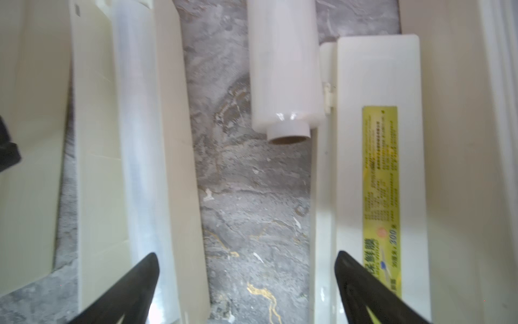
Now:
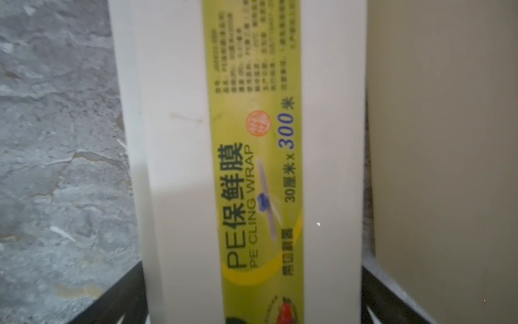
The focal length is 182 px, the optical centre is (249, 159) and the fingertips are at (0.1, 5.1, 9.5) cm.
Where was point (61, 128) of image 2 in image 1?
[270, 208]
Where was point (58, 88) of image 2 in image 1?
[272, 190]
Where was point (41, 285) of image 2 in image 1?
[241, 282]
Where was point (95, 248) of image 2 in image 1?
[272, 269]
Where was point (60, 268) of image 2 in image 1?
[252, 275]
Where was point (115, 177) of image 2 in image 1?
[289, 234]
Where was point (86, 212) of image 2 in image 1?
[271, 249]
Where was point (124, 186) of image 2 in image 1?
[292, 240]
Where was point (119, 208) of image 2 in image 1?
[287, 250]
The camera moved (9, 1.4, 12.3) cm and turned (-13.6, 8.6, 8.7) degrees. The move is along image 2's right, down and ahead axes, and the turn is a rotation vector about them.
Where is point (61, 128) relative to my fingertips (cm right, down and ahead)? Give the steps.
In image 1: (270, 208)
Lens distortion: small
Without the rotation = (270, 208) rotated by (13.6, -8.6, -8.7) degrees = (246, 162)
Shift in x = 246 - 61 = 185 px
Pixels from centre = 246 - 249 = -3 px
Depth = (focal length · move right - pixels from centre · move ahead) / shift = (182 · 9 - (-3) · 12.3) / 185 = (1638 - (-36.9)) / 185 = 1674.9 / 185 = 9.1 cm
Right of the camera = (x - centre x) · depth / focal length = (61 - 249) · 9.1 / 182 = -9.4 cm
Down from the camera = (y - centre y) · depth / focal length = (128 - 159) · 9.1 / 182 = -1.5 cm
Offset = (right, down, depth) - fingertips = (-9.4, -1.5, 9.1) - (0.1, 5.1, 9.5) = (-9.5, -6.6, -0.4) cm
Between the fingers? no
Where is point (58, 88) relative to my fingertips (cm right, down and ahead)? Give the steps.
In image 1: (272, 190)
Lens distortion: small
Without the rotation = (272, 190) rotated by (13.6, -8.6, -8.7) degrees = (246, 145)
Shift in x = 246 - 58 = 188 px
Pixels from centre = 246 - 249 = -3 px
Depth = (focal length · move right - pixels from centre · move ahead) / shift = (182 · 9 - (-3) · 12.3) / 188 = (1638 - (-36.9)) / 188 = 1674.9 / 188 = 8.9 cm
Right of the camera ≈ -9.4 cm
Down from the camera ≈ -3.3 cm
Offset = (right, down, depth) - fingertips = (-9.4, -3.3, 8.9) - (0.1, 5.1, 9.5) = (-9.5, -8.4, -0.6) cm
Between the fingers? no
